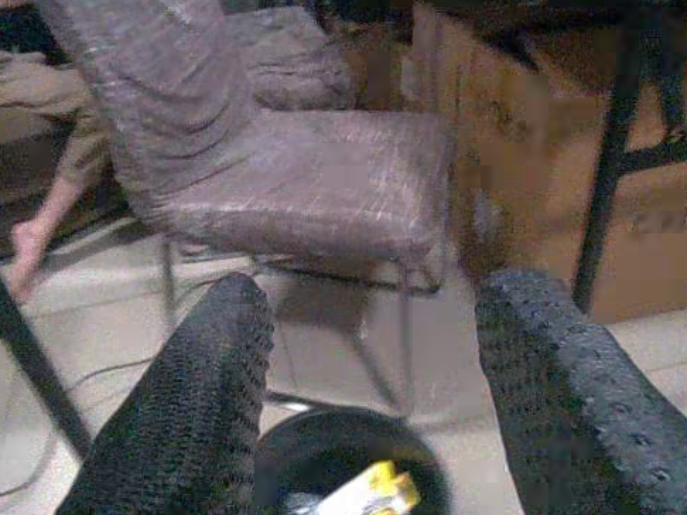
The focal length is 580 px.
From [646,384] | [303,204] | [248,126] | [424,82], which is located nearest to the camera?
[646,384]

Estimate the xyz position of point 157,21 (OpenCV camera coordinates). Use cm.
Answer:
(-28.5, -36.0, 87.0)

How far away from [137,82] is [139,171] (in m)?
0.126

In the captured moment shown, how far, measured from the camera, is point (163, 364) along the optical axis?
73mm

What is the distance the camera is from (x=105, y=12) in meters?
0.774

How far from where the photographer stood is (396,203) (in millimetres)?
797

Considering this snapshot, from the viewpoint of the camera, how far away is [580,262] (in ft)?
2.679

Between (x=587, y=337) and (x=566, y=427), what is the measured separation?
0.038 ft

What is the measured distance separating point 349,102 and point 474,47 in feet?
0.889

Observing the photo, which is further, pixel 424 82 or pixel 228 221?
pixel 424 82

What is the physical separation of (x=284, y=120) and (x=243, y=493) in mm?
1017

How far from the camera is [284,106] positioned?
1.178m

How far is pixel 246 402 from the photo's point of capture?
78 millimetres

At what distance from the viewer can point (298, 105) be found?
46.39 inches

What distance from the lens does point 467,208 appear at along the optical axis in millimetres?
1226

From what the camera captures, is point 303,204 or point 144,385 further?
point 303,204

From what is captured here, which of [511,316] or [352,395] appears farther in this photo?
[352,395]

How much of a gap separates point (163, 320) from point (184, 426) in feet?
4.002

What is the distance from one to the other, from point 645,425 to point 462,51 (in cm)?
115.7

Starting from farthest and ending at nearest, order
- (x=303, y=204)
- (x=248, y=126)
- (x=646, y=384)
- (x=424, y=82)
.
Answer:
(x=424, y=82) > (x=248, y=126) > (x=303, y=204) > (x=646, y=384)

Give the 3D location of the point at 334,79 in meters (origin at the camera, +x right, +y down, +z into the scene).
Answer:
(-0.020, -0.365, 1.188)

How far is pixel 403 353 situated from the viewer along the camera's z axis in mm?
896

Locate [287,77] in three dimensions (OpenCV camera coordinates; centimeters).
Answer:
(-11.9, -38.1, 121.5)
